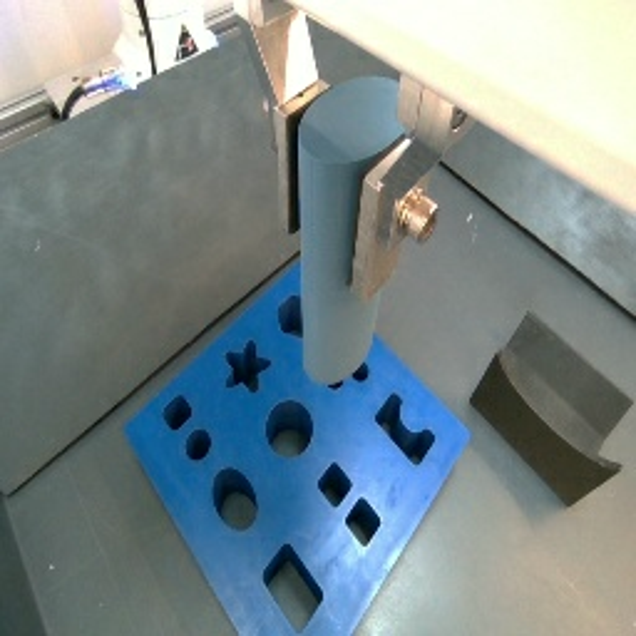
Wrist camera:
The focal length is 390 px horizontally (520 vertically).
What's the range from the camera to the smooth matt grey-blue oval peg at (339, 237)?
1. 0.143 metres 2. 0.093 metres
1

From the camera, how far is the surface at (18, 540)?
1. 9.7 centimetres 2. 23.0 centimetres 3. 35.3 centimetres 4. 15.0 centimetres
3

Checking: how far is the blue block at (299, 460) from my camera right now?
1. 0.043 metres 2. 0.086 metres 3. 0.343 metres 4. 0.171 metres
3

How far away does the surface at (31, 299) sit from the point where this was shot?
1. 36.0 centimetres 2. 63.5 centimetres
1

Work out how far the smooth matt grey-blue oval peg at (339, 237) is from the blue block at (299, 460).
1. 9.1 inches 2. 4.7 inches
1

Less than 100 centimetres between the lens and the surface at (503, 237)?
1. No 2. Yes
2

